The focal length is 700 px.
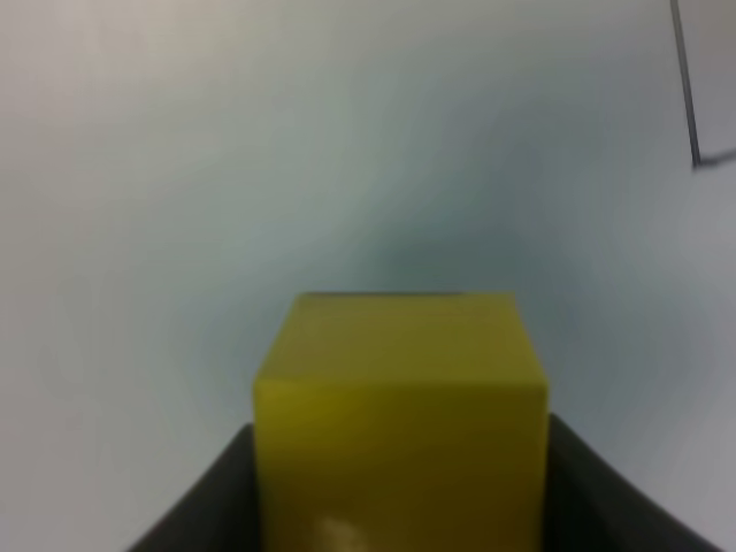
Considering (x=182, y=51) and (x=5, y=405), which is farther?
(x=5, y=405)

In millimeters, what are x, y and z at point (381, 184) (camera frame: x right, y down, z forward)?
(3, -27, 204)

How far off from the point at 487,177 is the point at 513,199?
0.011m

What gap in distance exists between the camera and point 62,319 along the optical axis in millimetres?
203

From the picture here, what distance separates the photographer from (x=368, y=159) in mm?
202

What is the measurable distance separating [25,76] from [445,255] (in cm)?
12.5

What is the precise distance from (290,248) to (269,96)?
4.4 centimetres

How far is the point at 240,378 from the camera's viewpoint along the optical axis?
0.216m

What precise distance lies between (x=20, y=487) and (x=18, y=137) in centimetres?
10.7

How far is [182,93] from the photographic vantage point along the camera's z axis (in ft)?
0.622

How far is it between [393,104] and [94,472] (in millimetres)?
144

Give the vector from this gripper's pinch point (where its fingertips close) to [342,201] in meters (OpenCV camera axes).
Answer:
(-0.011, -0.052, 0.084)

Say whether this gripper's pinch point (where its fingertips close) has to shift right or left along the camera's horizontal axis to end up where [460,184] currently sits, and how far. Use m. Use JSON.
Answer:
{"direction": "right", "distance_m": 0.024}

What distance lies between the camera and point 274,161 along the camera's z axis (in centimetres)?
19.8

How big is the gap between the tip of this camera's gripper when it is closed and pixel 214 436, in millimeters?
115

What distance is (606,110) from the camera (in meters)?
0.207

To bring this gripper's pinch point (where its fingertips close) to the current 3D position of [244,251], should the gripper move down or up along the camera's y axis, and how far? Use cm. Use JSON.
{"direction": "up", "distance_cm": 3.7}

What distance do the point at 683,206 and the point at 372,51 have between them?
108 millimetres

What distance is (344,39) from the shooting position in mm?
191

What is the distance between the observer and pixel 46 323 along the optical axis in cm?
20.3

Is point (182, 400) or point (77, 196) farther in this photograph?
point (182, 400)

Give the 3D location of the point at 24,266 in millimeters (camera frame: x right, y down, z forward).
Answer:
(-96, -3, 197)

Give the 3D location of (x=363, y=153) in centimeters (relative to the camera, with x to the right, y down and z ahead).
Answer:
(-0.2, -3.5, 20.1)

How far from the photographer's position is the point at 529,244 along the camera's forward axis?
21.6cm
